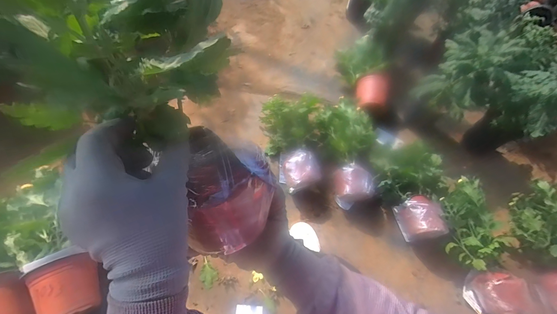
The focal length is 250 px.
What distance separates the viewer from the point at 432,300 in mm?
802

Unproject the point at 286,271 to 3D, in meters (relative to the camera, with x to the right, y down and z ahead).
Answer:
(0.011, 0.149, 0.327)

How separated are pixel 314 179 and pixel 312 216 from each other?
12.7cm

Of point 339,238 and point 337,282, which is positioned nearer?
point 337,282

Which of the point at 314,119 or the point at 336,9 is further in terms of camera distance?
the point at 336,9

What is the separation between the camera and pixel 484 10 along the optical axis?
1073 millimetres

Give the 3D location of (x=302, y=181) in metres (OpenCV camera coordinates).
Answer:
(0.085, 0.087, 0.885)

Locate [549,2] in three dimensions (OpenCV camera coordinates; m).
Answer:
(1.537, -0.875, 1.428)

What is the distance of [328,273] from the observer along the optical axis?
1.032 ft

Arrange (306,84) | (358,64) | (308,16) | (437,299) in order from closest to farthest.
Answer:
(437,299) → (358,64) → (306,84) → (308,16)

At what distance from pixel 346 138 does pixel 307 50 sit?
2.418ft

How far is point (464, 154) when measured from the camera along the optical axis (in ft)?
3.86

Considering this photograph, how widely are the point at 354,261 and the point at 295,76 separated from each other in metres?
0.95

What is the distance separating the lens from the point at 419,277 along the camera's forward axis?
83.1cm

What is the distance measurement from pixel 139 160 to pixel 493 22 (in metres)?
1.51

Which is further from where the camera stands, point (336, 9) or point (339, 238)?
point (336, 9)

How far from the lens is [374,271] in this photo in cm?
84.2

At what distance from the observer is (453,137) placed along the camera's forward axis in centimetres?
116.7

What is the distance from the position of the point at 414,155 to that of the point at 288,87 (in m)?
0.69

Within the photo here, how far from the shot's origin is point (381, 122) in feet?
3.58

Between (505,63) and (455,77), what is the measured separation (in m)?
0.18

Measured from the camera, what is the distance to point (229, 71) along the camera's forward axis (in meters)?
1.29

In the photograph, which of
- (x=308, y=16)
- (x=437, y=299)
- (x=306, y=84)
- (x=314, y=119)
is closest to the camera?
(x=437, y=299)
